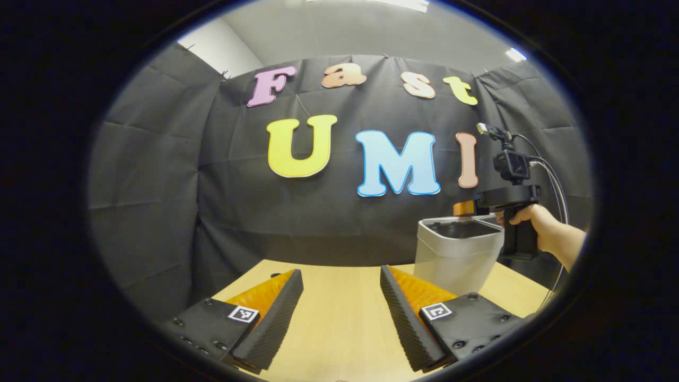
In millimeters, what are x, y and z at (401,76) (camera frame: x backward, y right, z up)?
(-685, 359, 783)

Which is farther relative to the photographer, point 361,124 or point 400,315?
point 361,124

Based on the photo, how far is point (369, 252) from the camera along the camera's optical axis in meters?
0.754

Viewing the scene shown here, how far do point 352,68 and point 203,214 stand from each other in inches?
51.70

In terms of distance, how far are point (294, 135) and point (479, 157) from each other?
99.9 cm

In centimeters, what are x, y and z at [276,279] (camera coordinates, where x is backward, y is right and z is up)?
(-11.4, -4.9, -7.5)

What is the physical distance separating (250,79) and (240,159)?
671mm

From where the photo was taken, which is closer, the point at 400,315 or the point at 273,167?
the point at 400,315

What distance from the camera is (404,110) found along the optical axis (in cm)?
70.6

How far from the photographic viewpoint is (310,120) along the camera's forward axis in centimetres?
72.7

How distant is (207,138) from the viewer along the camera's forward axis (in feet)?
2.501

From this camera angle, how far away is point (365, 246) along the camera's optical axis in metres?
0.751

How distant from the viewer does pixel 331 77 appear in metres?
0.735

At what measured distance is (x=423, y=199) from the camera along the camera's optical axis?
700 millimetres

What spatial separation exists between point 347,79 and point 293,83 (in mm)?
309

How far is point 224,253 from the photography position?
0.797 m

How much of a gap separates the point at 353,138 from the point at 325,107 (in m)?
0.238

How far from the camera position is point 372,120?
71.9cm

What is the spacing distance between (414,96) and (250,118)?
0.903 meters

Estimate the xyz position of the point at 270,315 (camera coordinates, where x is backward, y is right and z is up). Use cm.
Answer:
(-6.6, -3.7, -7.4)
